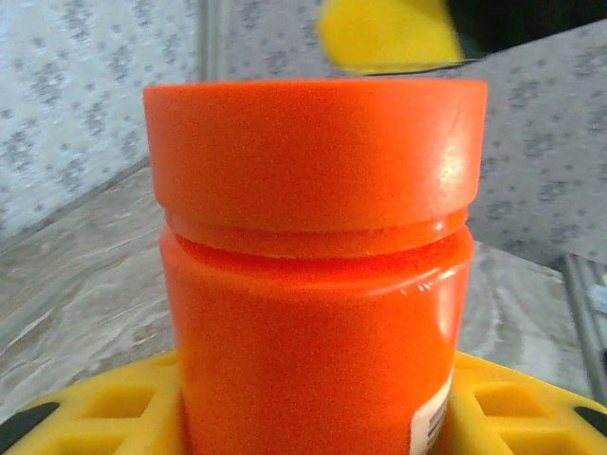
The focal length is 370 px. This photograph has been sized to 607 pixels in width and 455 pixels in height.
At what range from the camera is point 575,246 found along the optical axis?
0.652 m

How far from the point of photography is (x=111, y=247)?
477mm

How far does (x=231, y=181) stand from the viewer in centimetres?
4.0

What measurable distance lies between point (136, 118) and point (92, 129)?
0.288 ft

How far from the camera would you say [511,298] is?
0.543 m

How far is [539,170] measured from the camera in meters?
0.605

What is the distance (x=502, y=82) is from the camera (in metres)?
0.559

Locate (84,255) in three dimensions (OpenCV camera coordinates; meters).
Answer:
(-0.278, 0.034, 0.460)

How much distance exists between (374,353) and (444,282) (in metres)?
0.013

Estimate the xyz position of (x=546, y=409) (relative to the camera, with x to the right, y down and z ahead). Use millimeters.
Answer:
(39, 30, 61)

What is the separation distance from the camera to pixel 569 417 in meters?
0.058

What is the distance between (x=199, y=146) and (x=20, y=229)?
56.1cm

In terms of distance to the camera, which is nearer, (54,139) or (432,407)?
(432,407)

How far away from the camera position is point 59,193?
1.668ft

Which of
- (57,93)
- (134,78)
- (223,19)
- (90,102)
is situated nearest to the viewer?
(57,93)

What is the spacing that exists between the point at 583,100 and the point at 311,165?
661 millimetres

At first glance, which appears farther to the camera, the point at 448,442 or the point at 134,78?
the point at 134,78

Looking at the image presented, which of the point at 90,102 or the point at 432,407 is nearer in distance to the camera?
the point at 432,407

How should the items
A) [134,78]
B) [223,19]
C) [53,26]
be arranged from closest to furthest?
[53,26], [134,78], [223,19]

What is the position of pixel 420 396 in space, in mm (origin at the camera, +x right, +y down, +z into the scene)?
(16, 24, 52)

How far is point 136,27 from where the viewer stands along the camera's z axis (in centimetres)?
53.1

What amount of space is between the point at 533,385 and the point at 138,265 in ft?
1.537

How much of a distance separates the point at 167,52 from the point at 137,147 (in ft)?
0.540
